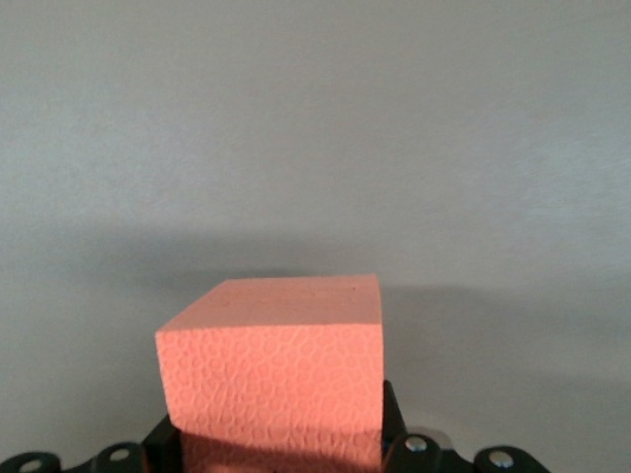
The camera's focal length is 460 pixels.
- Determine the additional camera distance of the point at [591, 428] over the point at [246, 449]. [m] Leave out the unit.
= 0.109
- Camera-wise, the orange block located at [271, 361] or the point at [181, 221], which is closer?
= orange block located at [271, 361]
- Which object lies further away from the lens, the point at [8, 8] or the point at [315, 326]?
= point at [8, 8]
- How far into the scene is the point at [39, 11], counting from the camera? [m] Leave out the unit.
= 0.268
- Give the depth of the point at [70, 4] relative to the camera. [m] Leave out the unit.
= 0.265
- Roughly how far is the orange block located at [271, 361] from the point at [591, 428] in the actual scene? [m] Leave out the unit.
= 0.201
